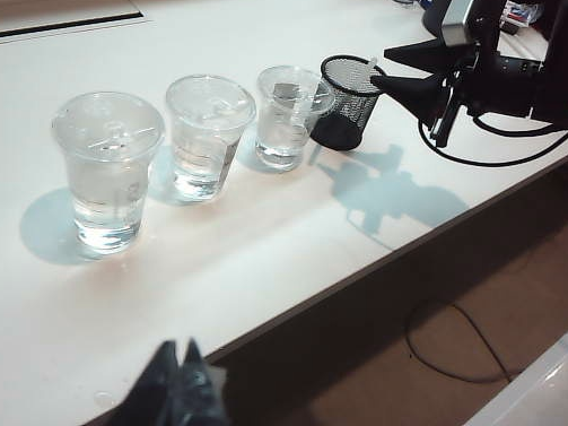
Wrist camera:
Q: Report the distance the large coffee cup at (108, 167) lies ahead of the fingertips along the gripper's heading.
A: 11.8in
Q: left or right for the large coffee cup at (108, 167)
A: left
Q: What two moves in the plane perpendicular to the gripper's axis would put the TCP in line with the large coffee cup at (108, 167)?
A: left 3.7in, down 5.3in
